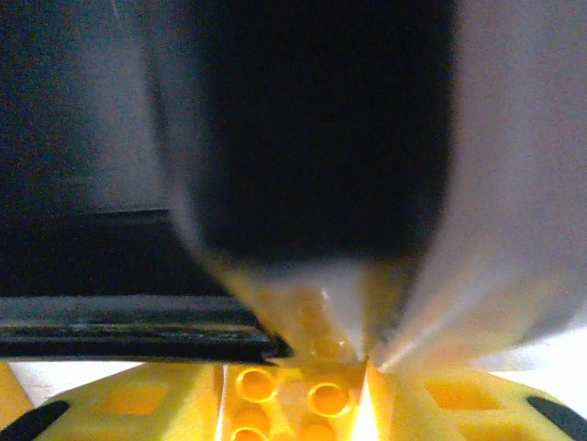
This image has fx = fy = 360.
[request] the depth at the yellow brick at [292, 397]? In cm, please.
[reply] 8.6
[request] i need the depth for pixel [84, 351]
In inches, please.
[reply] 2.7
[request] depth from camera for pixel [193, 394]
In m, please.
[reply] 0.065
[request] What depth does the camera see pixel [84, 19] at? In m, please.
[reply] 0.081
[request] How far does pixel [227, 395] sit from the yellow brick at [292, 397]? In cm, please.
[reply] 1.6
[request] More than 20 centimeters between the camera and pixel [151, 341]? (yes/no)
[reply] no
